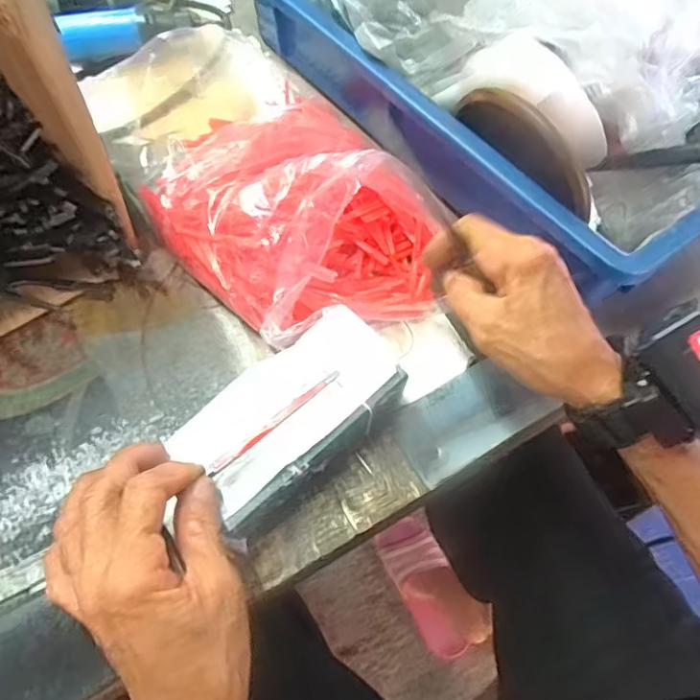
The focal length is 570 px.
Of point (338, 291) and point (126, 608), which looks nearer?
point (126, 608)

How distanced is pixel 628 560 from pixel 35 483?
16.35 inches

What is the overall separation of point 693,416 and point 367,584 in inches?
30.01

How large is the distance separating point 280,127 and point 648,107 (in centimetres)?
24.7

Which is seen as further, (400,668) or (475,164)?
(400,668)

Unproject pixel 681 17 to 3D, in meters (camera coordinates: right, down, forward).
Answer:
(0.228, -0.228, 0.389)

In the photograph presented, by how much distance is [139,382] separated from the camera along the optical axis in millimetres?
364

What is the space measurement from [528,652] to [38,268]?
458 millimetres

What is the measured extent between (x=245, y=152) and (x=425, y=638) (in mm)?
764

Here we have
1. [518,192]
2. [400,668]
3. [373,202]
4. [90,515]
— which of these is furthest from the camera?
[400,668]

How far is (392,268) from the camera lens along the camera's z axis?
0.40 meters

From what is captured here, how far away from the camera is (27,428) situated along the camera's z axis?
34.9cm

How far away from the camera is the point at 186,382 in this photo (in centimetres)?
36.7

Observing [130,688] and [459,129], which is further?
[459,129]

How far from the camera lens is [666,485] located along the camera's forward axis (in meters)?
0.28

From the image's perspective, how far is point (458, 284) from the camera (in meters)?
0.31

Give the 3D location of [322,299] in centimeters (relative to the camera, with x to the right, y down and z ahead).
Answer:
(-1.8, -3.3, 37.6)

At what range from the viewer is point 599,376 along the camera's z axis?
27.2 cm

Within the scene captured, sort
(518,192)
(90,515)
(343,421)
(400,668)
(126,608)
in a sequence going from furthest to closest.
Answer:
(400,668) → (518,192) → (343,421) → (90,515) → (126,608)

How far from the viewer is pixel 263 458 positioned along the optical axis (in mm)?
303

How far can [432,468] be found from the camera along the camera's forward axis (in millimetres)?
341

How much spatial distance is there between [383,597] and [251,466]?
0.70 m

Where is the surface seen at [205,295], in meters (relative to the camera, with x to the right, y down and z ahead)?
(-0.101, -0.038, 0.397)
